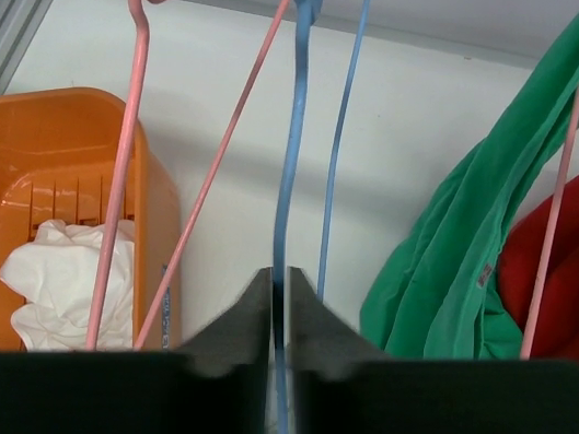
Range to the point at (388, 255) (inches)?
20.5 inches
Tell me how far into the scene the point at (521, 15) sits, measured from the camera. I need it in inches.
21.2 inches
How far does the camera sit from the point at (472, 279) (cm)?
26.3 centimetres
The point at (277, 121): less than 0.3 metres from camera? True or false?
false
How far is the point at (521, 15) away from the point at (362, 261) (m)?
0.365 metres
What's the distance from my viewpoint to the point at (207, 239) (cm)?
54.0 centimetres
